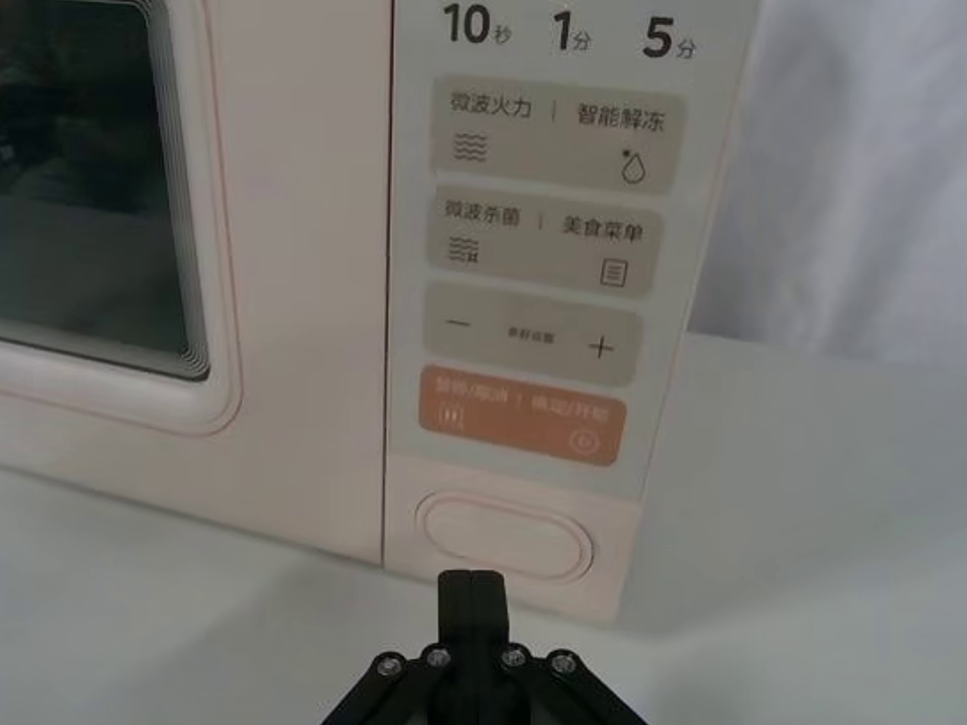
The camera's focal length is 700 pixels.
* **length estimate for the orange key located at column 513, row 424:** 2.3 in.
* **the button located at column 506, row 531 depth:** 8.8 in.
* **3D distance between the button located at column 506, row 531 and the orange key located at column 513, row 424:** 1.6 in.
